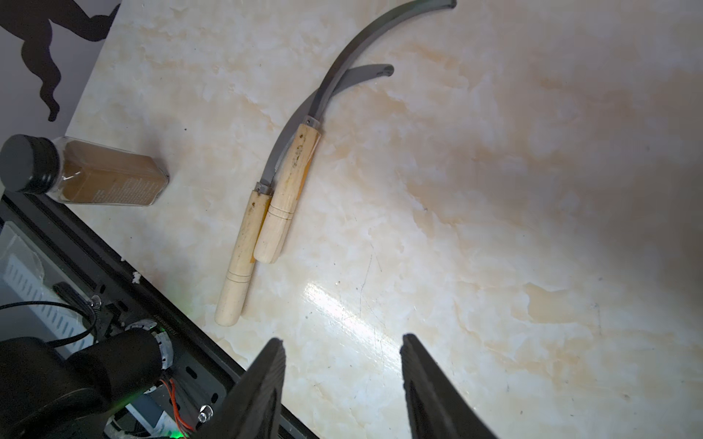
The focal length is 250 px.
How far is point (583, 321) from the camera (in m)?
0.194
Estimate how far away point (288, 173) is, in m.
0.229
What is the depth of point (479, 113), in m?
0.216
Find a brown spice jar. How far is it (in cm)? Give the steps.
Position in the image: (103, 176)
Opposite edges: (76, 204), (89, 142)
Size in the image = sqrt((89 - 76)**2 + (204 - 142)**2) = 63 px
True size ~ 5.1 cm
Distance = focal length * true size / size in the image = 250 * 5.1 / 63 = 20.2 cm
